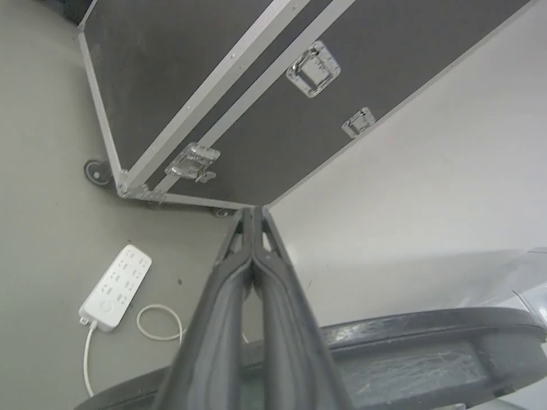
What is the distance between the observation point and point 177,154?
0.790 metres

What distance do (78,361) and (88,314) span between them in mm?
100

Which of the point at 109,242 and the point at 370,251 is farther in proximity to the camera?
the point at 370,251

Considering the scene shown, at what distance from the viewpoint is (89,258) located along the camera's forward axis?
73.9 cm

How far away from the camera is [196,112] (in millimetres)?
694

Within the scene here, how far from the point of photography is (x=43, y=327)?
567 mm

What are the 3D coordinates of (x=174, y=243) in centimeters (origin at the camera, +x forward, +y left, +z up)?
(101.3, 36.7, -14.4)

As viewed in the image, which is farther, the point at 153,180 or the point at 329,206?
the point at 329,206

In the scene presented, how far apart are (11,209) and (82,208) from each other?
0.585ft

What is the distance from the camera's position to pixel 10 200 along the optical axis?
66.2cm

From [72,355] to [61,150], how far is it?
659 mm

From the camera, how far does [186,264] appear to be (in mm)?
992

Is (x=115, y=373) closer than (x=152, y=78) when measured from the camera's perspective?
Yes

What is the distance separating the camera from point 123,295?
0.719 m

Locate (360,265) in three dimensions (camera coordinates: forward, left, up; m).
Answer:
(1.108, -0.335, -0.238)

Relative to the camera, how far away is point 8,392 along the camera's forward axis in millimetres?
464

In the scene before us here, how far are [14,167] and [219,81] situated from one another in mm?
635
